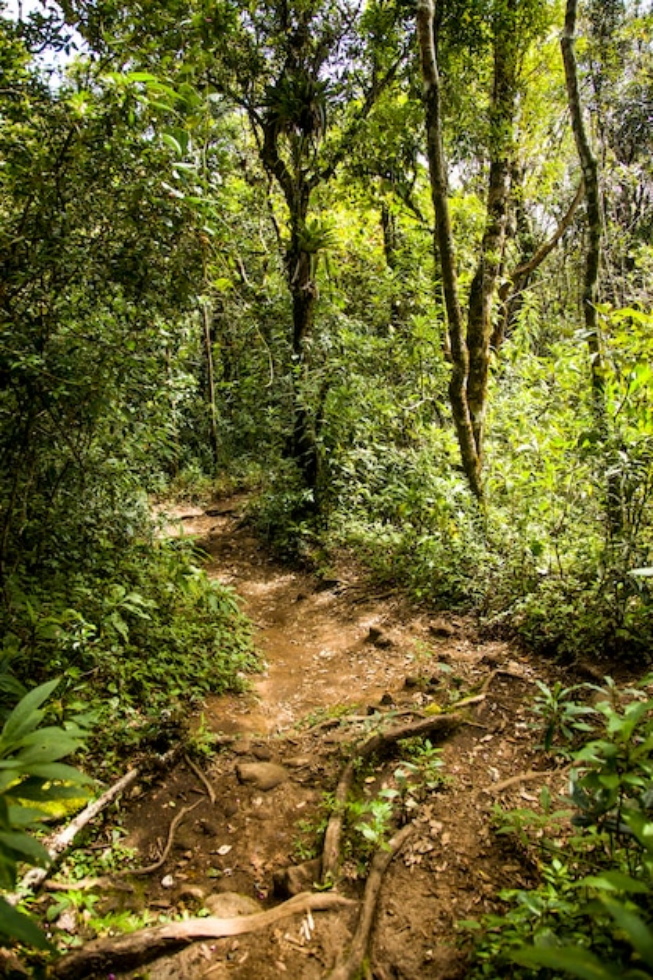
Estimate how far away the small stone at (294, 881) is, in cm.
315.8
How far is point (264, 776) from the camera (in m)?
4.19
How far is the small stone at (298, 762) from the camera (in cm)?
438.7
